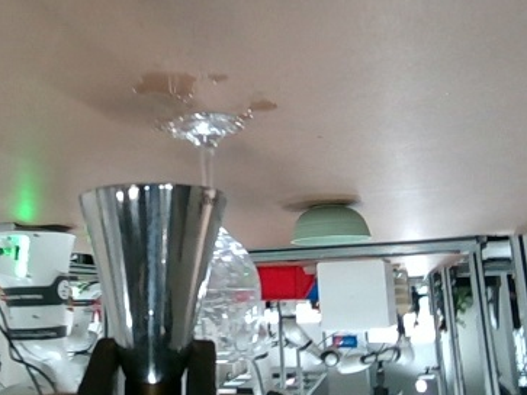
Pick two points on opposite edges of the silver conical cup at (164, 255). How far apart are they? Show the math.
Physical span ≈ 4.4 cm
Opposite edges: (149, 183), (184, 349)
Apparent span = √((184 − 149)² + (349 − 183)²) = 170 px
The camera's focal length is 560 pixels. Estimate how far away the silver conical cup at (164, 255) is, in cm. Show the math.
Distance = focal length × physical span ÷ apparent span = 560 × 4.4 ÷ 170 = 14.5 cm
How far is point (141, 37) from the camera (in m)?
0.322
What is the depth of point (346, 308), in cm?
230.4
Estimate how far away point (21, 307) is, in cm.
104.3
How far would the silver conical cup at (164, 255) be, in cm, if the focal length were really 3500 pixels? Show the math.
Distance = focal length × physical span ÷ apparent span = 3500 × 4.4 ÷ 170 = 90.6 cm
